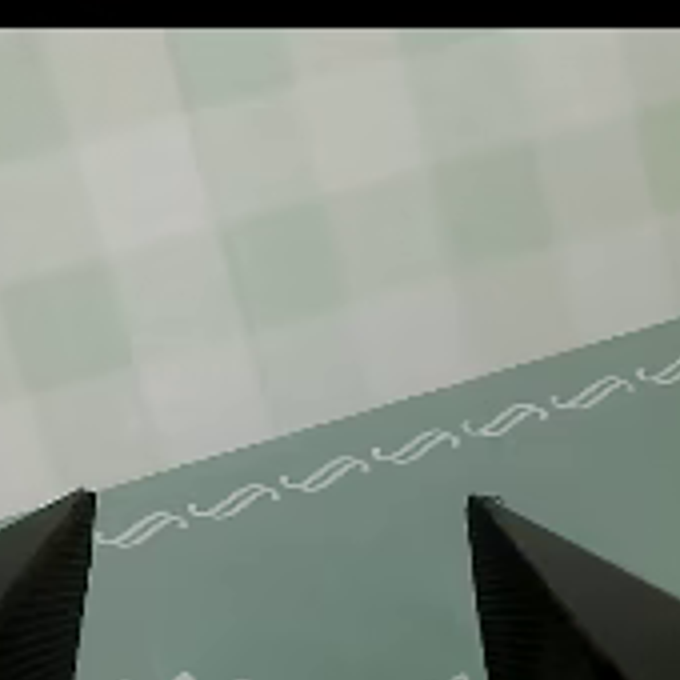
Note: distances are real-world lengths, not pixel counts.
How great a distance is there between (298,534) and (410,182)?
0.436 ft

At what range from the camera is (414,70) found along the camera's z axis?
34.0cm

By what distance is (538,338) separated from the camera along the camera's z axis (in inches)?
14.09

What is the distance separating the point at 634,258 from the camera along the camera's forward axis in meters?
0.362

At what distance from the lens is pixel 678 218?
1.190 ft

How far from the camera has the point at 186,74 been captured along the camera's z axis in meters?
0.326

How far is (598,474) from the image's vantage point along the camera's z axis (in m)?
0.367

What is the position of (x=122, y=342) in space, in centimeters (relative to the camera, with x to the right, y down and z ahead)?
(-7.6, 0.1, 33.1)

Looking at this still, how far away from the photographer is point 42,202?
32.2 centimetres

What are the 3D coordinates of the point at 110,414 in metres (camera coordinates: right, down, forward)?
(-0.080, 0.026, 0.333)

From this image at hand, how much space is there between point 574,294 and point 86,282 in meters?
0.176

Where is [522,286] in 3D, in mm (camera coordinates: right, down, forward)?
(66, -20, 355)

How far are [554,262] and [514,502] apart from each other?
90 millimetres

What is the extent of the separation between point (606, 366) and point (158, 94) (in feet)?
0.622

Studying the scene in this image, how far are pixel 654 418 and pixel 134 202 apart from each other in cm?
20.8

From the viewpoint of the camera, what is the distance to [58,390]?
329 millimetres

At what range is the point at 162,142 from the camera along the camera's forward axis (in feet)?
1.072

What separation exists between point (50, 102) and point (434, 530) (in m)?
0.203
